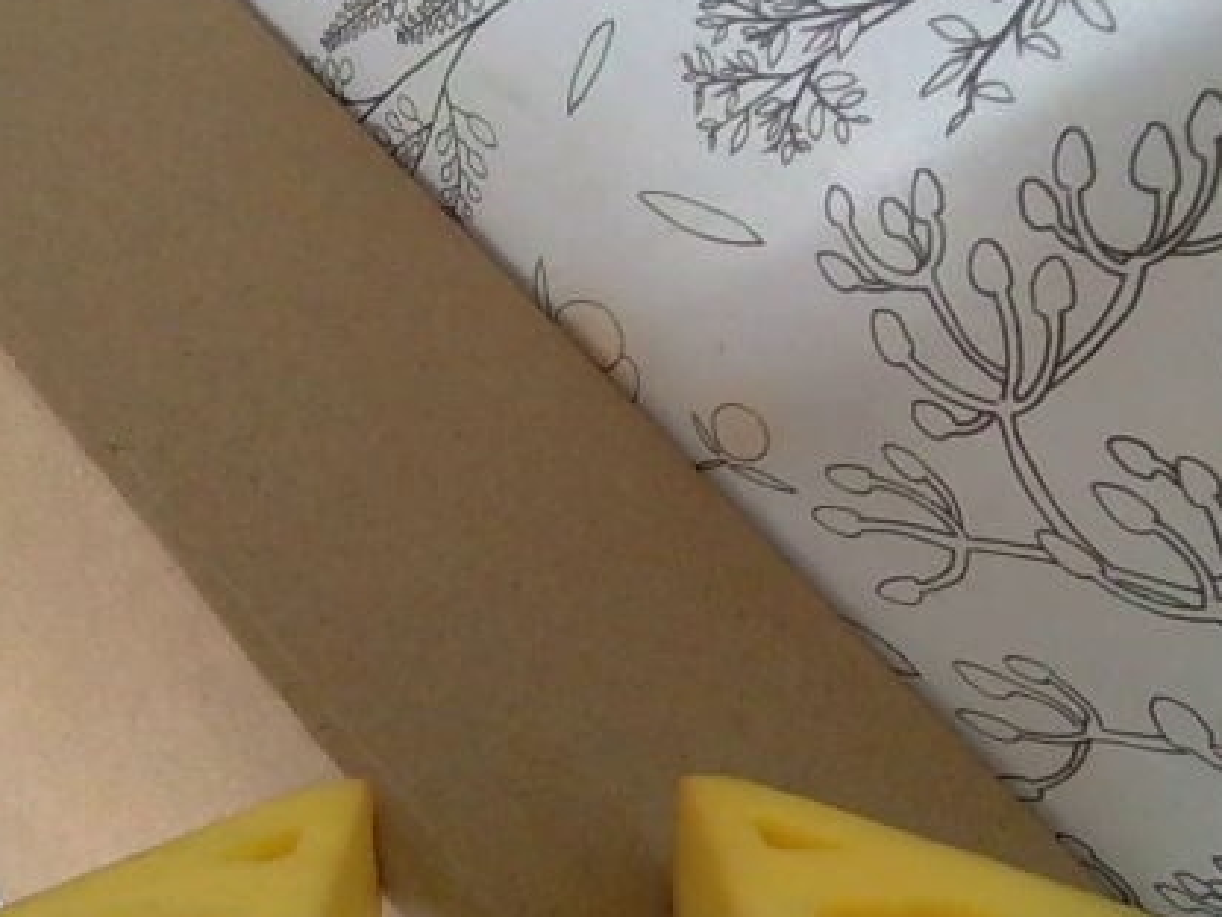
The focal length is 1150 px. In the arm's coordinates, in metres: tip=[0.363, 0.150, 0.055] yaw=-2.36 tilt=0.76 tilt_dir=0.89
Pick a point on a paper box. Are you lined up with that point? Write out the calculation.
Paper box: at (157, 286)
Where the gripper would land if lowered straight down: (531, 839)
Gap right in the image ≈ -0.052 m
Gap up in the image ≈ 0.032 m
Image right, in the arm's axes = (cos(yaw), sin(yaw)) = (cos(-2.36), sin(-2.36)) = (-0.710, -0.704)
Image up, in the arm's axes = (-sin(yaw), cos(yaw)) = (0.704, -0.710)
Move = gap right × image right + gap up × image up = -0.052 × (-0.710, -0.704) + 0.032 × (0.704, -0.710) = (0.059, 0.014) m
New position = tip + move = (0.363, 0.150) + (0.059, 0.014) = (0.422, 0.164) m
Distance to move = √(0.059² + 0.014²) = 0.061 m
Lined up (within 0.02 m)? 0.061 ≥ 0.02, so no
